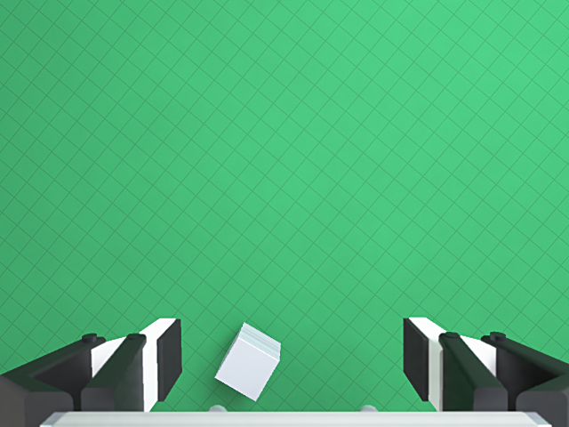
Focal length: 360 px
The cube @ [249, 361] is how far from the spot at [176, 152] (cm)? about 11.9 centimetres
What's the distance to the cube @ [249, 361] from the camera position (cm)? about 17.8 centimetres
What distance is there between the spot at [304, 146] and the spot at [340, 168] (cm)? about 2.4 centimetres
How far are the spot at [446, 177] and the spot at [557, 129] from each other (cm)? about 6.6 centimetres
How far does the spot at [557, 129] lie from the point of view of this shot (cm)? about 19.7 centimetres
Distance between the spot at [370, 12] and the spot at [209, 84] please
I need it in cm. about 9.9 centimetres
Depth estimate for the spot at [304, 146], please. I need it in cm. about 20.0 centimetres
